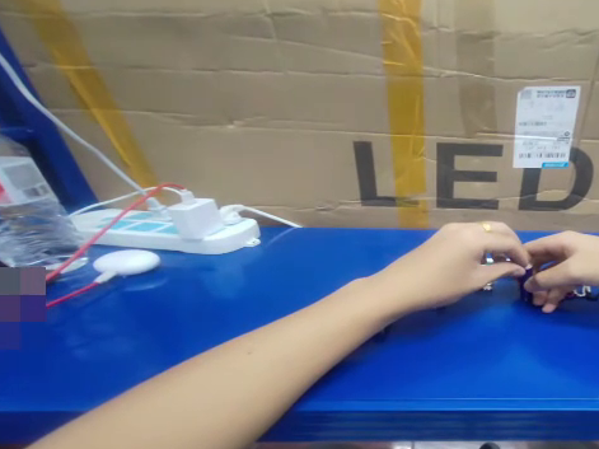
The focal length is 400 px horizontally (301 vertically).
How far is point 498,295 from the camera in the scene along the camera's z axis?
1.180ft

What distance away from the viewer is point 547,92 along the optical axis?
439mm

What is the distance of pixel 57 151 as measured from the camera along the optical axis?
69.8 centimetres

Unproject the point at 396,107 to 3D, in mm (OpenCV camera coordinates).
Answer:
(120, -194, 521)

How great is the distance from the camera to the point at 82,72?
0.626m

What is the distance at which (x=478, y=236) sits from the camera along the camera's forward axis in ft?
0.939

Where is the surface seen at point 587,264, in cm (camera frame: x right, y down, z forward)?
(21.9, 3.8, 26.2)

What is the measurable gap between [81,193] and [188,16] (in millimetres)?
344

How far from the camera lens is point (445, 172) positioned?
1.779 feet

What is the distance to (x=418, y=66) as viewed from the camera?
483 mm

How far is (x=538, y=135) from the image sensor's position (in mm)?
468

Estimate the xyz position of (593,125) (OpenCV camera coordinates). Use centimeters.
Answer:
(35.5, -17.5, 43.4)

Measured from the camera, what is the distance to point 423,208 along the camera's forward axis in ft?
1.908
